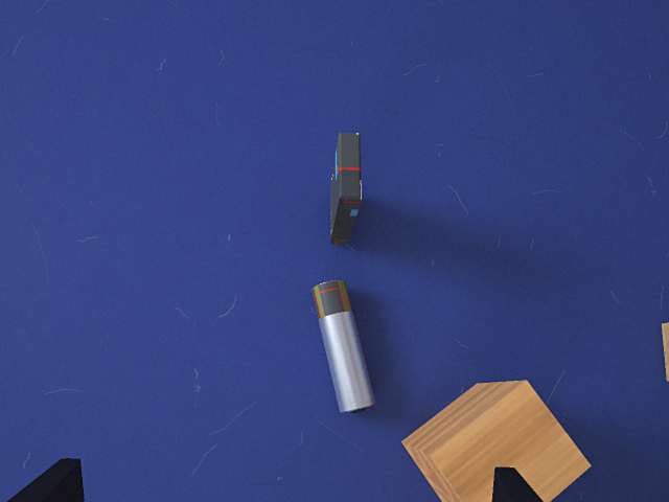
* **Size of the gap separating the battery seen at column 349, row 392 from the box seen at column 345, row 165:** 2 centimeters
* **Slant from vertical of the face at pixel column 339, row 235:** 0 deg
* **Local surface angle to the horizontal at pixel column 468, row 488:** 0 deg
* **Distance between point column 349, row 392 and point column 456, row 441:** 5 centimeters
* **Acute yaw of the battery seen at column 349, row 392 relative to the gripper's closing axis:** 75 deg
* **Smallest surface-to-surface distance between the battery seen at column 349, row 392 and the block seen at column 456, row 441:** 2 centimeters
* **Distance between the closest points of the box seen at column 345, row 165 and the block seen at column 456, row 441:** 8 centimeters
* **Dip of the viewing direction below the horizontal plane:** 74 deg
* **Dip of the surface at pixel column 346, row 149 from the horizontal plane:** 2 deg
